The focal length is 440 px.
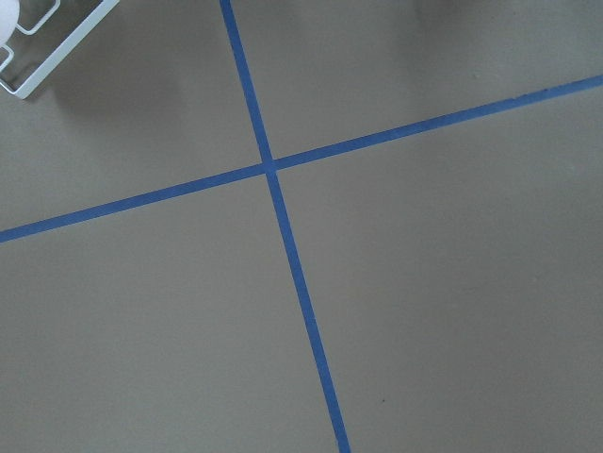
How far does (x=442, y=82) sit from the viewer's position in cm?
40.1

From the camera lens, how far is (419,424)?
15.16 inches

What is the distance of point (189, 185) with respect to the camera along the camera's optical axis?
399 mm

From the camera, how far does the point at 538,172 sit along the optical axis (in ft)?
1.29

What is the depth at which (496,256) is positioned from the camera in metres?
0.39

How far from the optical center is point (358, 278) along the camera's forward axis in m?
0.39

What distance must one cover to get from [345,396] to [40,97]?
390 mm

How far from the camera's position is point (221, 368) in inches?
15.40

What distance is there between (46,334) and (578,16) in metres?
0.57

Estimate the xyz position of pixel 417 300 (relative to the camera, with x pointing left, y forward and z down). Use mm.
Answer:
(-103, 390, 63)

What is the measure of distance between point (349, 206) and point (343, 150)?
5.1cm

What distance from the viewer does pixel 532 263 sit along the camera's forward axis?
1.282 feet

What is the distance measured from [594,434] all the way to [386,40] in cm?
39.8

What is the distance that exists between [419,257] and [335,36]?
8.51 inches

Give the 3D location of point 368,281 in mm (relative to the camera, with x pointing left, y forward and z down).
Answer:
(-60, 391, 47)

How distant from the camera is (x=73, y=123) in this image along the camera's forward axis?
1.323ft

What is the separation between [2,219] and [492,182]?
44.8 centimetres

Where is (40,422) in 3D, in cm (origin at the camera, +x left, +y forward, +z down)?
(23.4, 39.1, 17.3)
